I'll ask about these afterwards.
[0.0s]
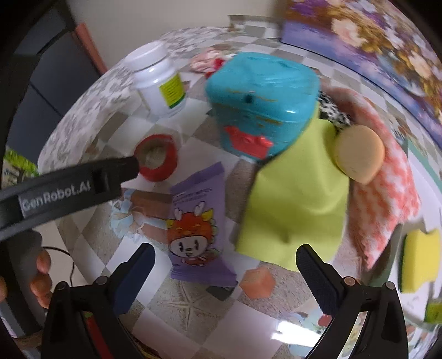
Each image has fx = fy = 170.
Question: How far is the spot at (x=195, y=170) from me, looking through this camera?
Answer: 6.9 inches.

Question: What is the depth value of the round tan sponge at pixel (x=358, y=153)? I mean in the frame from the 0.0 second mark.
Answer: 4.1 inches, roughly.

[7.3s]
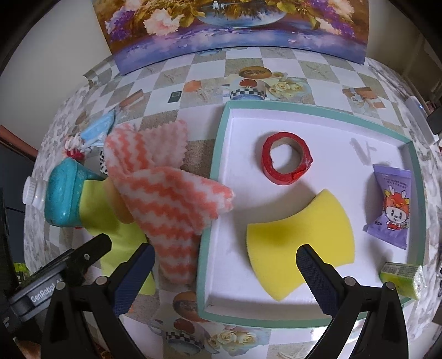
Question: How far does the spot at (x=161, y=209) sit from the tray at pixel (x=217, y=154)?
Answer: Estimated: 3.0 inches.

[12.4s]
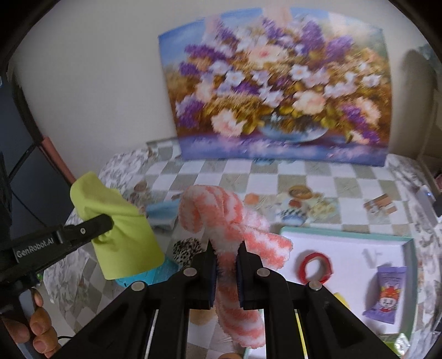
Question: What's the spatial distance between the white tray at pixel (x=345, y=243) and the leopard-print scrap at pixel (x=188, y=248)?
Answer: It comes to 10.9 inches.

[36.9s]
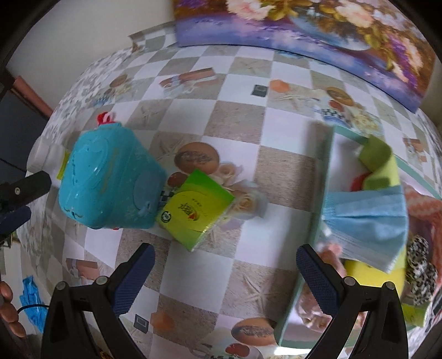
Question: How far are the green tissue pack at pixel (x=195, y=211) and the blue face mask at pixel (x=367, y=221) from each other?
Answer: approx 6.0 inches

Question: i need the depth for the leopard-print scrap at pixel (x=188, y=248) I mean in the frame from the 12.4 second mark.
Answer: The camera is 10.5 inches from the leopard-print scrap at pixel (x=188, y=248).

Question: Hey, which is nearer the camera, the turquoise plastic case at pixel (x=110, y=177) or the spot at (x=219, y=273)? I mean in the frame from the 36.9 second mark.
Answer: The turquoise plastic case at pixel (x=110, y=177) is in front.

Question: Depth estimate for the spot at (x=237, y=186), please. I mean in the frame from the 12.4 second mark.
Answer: Its depth is about 15.1 inches.

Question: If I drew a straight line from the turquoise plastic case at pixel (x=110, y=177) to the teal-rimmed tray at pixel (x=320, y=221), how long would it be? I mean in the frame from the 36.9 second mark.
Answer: roughly 6.5 inches

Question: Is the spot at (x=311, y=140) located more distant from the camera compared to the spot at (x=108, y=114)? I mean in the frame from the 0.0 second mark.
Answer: no

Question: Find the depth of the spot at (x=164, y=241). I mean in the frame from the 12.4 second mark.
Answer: It's 13.0 inches away.

